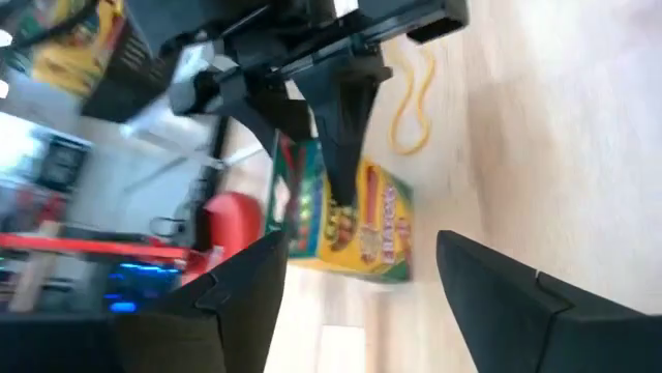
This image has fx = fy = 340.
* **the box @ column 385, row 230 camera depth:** 21.4 cm
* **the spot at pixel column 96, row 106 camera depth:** 35.3 cm
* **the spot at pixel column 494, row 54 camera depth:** 23.8 cm
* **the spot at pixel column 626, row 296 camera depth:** 15.3 cm
